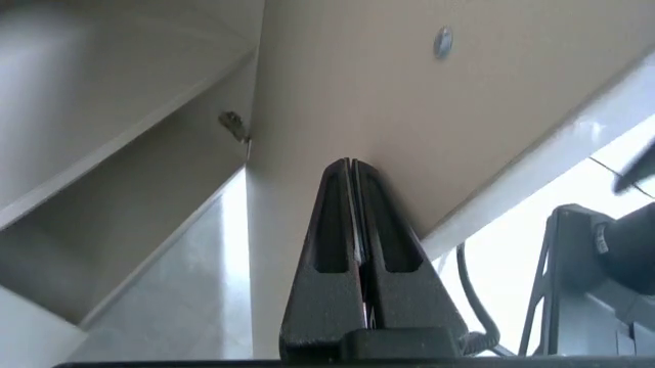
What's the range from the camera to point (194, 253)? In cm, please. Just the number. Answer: 64.3
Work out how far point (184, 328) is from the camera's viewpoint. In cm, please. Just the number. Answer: 63.4
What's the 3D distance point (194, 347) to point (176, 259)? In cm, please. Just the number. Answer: 17.6
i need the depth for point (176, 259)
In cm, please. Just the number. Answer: 61.1
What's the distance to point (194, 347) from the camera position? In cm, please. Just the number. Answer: 63.4
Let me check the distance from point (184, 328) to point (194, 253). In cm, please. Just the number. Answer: 14.4
